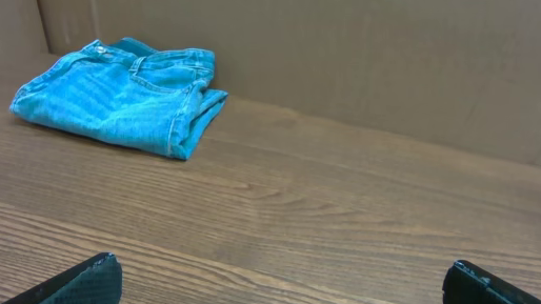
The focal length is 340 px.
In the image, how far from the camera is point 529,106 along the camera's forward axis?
53.6cm

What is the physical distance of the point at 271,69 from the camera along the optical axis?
1.963ft

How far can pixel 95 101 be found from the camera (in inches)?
18.35

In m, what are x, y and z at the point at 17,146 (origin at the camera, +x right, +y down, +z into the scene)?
(-0.296, -0.006, 0.410)

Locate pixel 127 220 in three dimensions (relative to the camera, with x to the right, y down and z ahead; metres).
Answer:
(-0.137, 0.066, 0.335)

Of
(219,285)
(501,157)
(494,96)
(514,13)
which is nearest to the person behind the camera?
(219,285)

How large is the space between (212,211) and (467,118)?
1.517 feet

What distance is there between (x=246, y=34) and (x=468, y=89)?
37.8cm

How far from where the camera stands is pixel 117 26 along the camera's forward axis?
62.7 cm

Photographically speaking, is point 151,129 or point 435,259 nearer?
point 435,259

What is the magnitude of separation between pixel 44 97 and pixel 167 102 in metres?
0.15

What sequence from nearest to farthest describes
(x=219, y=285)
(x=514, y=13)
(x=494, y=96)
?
(x=219, y=285), (x=514, y=13), (x=494, y=96)

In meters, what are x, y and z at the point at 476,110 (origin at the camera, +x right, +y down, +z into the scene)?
(0.346, -0.069, 0.556)

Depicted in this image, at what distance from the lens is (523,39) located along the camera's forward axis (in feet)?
1.61

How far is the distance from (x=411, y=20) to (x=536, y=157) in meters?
0.33

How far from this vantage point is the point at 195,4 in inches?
22.56

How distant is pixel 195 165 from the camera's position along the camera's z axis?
430mm

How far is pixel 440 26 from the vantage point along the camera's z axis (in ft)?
1.66

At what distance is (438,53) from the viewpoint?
0.53 m

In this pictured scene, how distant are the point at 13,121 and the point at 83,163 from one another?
142 millimetres

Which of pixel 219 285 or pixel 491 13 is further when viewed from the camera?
pixel 491 13

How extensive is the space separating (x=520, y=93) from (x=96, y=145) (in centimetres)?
63.3

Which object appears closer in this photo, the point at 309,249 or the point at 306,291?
the point at 306,291
